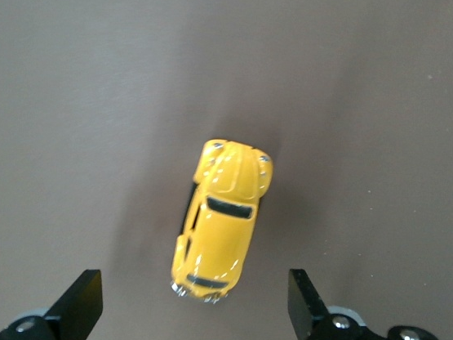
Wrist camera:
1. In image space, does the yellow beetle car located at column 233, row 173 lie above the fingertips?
yes
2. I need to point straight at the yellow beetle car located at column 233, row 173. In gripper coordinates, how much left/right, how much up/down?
right by 0.021 m, then up by 0.049 m
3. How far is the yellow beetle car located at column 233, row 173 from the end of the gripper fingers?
0.062 m
